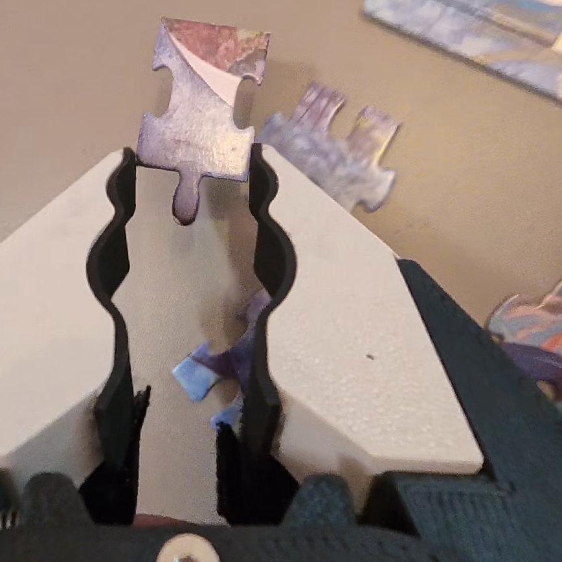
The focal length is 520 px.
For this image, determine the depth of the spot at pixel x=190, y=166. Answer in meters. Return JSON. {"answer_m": 0.147}
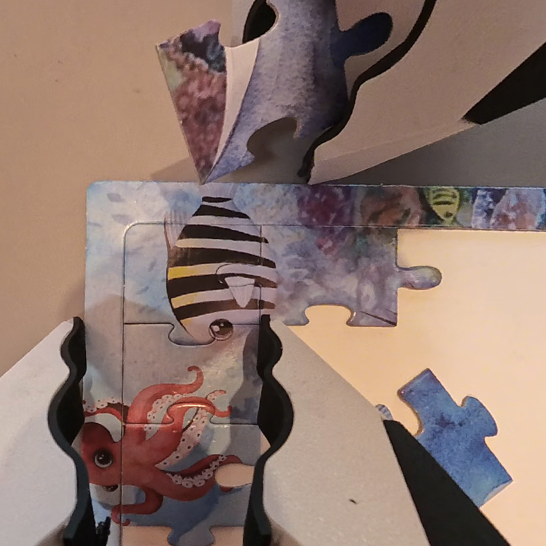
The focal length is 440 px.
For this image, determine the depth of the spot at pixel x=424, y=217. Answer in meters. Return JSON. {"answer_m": 0.178}
